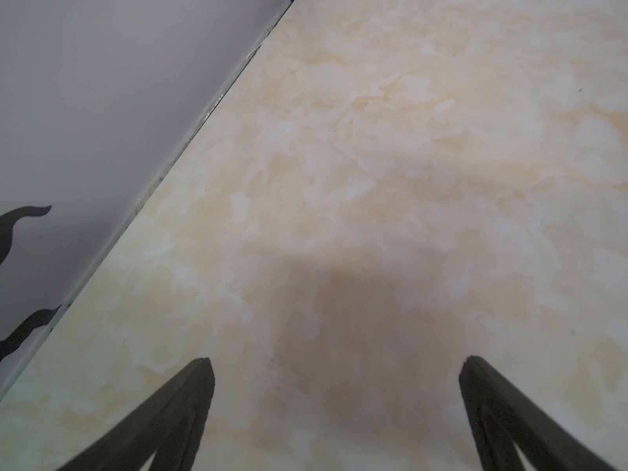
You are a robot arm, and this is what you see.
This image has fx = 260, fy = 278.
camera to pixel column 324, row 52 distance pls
About 25.0 cm from the camera.
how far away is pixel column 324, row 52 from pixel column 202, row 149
~14.5 cm
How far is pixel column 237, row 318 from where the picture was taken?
Roughly 16.5 cm from the viewpoint.
